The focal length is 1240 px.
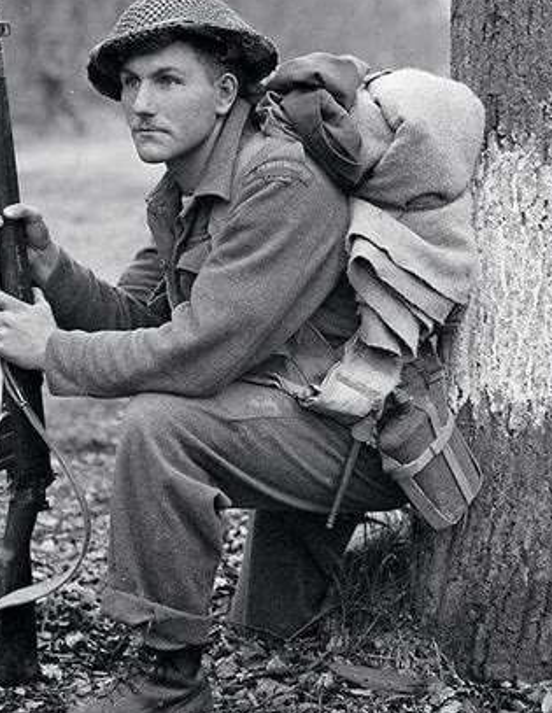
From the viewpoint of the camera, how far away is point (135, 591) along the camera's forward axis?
10.9 ft

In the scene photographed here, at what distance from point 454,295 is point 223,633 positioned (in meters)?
1.47

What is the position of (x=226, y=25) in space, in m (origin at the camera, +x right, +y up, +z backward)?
(-0.14, 0.91, -3.37)

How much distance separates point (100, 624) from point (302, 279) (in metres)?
1.64

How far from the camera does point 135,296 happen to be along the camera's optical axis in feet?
13.2

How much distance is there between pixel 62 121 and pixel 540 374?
1947cm

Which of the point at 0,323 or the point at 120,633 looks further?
the point at 120,633

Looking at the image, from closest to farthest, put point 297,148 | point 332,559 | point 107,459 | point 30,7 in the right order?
point 297,148 < point 332,559 < point 107,459 < point 30,7

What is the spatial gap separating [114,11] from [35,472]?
22.9m

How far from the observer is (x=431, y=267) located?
10.8ft

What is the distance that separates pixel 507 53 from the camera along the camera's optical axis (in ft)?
11.3

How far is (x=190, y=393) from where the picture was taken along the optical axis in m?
3.32

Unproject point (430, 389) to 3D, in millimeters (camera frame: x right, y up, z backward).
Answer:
(440, -94, -3539)

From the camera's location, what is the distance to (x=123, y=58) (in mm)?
3432

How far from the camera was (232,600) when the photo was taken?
431 centimetres

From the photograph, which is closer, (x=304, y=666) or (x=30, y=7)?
(x=304, y=666)

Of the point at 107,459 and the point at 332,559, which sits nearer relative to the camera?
the point at 332,559

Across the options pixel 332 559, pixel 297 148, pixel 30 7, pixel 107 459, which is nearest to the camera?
pixel 297 148

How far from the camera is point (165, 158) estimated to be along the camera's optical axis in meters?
3.48

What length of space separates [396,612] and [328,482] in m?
0.59

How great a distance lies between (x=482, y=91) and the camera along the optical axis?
350 centimetres

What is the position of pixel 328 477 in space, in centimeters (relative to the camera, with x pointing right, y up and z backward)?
(15, -34, -348)

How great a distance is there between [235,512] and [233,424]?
7.74 ft
